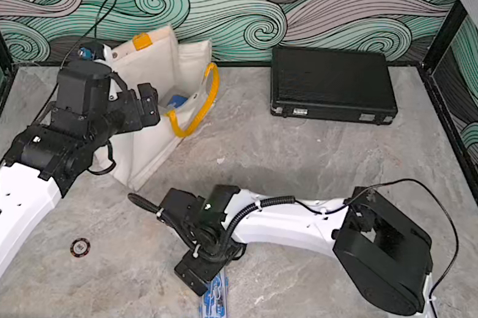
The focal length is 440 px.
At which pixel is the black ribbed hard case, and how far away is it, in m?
(304, 74), 1.131 m
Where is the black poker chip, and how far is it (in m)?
(80, 247), 0.900 m
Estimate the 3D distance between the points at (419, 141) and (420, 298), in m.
0.656
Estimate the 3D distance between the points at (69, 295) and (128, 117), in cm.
40.7
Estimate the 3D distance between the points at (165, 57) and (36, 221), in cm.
61.6
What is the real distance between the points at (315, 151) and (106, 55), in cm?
59.5
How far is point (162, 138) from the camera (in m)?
0.954
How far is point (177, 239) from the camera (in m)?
0.915
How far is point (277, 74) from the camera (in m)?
1.132
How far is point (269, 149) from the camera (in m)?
1.057
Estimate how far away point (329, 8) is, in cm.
115.4
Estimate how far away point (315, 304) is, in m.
0.832
